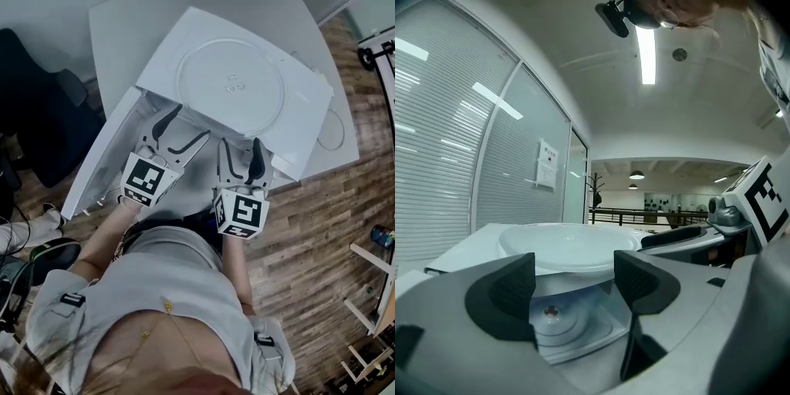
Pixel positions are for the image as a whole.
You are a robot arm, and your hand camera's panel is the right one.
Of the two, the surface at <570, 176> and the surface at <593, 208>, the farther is the surface at <593, 208>.
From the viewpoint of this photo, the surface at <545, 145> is 106 centimetres away.
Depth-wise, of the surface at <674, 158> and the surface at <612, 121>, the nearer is the surface at <674, 158>.
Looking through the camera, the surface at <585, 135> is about 210 centimetres away.
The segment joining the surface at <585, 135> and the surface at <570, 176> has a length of 99 centimetres.
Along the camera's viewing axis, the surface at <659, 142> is 209 centimetres out.
